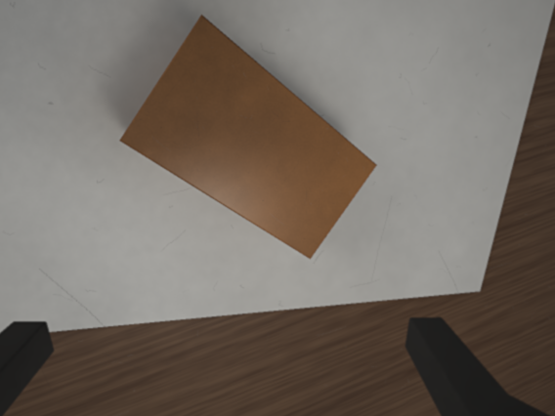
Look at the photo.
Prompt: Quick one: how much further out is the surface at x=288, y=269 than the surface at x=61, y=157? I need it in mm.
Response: approximately 71mm

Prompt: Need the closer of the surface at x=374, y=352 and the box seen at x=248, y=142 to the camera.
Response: the box seen at x=248, y=142

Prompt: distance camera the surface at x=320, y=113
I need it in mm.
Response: approximately 266mm

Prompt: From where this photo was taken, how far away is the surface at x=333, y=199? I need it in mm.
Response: approximately 229mm

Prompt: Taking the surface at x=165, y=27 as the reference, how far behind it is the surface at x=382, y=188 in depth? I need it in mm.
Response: approximately 79mm

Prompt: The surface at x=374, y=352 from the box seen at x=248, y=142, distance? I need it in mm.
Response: approximately 255mm

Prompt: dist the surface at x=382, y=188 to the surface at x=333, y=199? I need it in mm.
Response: approximately 89mm

